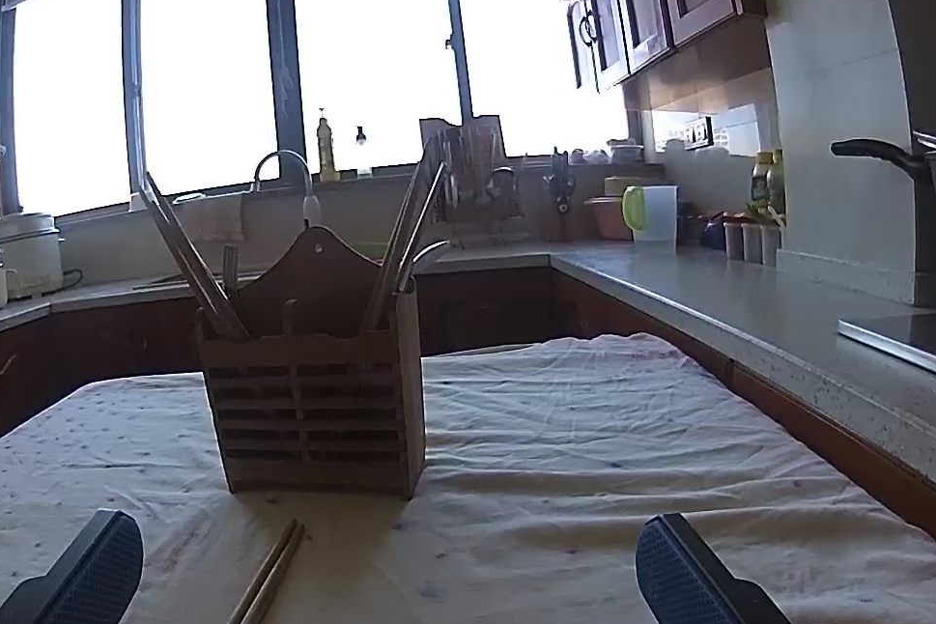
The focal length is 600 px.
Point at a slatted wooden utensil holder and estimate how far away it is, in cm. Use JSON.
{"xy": [322, 410], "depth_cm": 39.6}
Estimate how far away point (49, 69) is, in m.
2.113
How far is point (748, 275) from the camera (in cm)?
85.9
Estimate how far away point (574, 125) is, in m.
2.018
